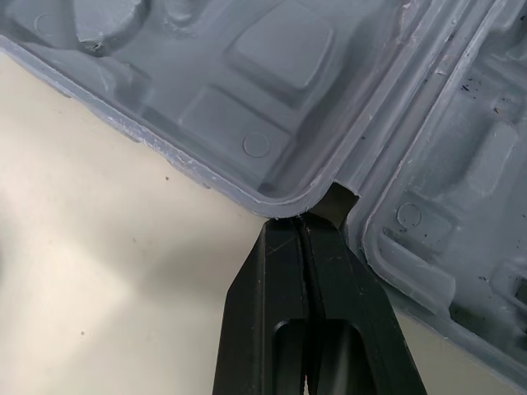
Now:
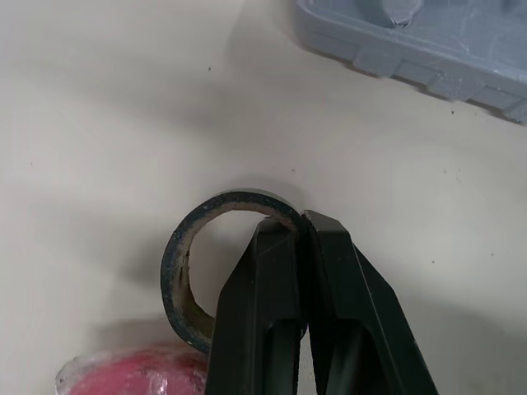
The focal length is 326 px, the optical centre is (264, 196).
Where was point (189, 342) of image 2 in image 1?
out of view
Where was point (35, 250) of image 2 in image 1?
out of view
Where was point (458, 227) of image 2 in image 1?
[105, 289]
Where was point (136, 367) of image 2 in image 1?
out of view
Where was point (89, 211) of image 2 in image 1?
out of view
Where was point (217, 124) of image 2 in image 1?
out of view
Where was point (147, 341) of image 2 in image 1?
out of view
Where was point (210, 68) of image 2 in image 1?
out of view
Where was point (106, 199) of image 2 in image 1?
out of view
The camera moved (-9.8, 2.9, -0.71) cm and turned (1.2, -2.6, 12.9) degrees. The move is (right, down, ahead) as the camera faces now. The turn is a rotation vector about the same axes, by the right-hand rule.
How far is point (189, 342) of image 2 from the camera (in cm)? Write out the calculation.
In image 1: out of view, so can't triangulate
Depth: about 8.3 cm
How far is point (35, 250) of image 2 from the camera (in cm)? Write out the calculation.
In image 1: out of view, so can't triangulate
Depth: about 10.4 cm
